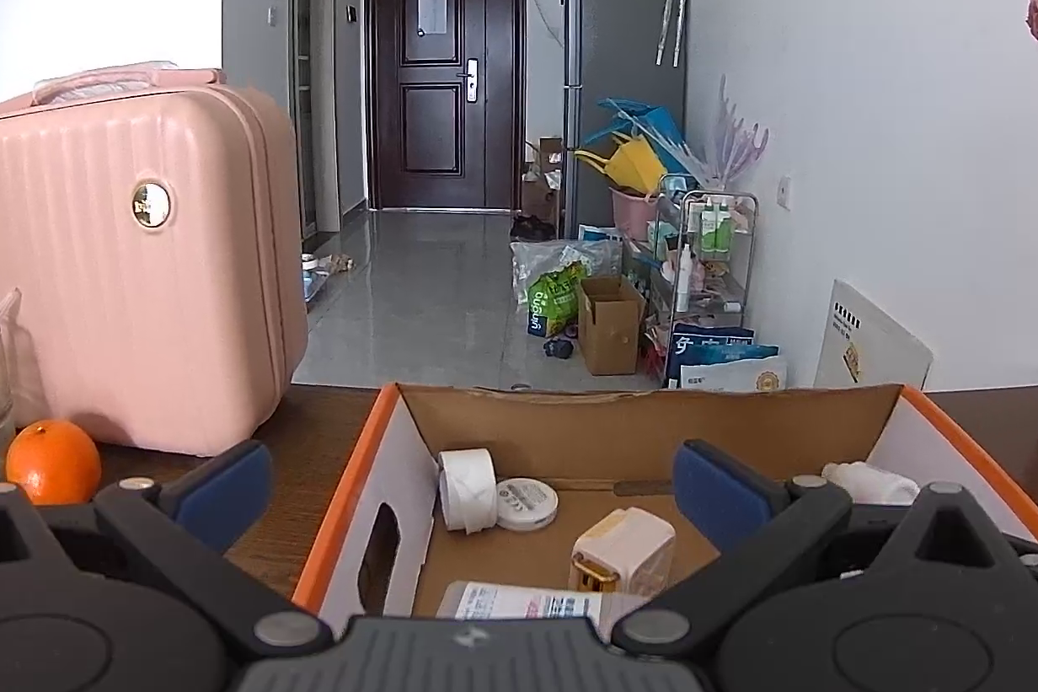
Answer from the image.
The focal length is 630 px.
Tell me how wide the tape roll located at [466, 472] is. Probably around 2.9 cm.
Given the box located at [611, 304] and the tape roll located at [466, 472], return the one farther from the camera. I'd go with the box.
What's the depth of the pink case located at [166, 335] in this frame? Its depth is about 34.4 cm.
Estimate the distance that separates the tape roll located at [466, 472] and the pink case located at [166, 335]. 19.3 cm or so.
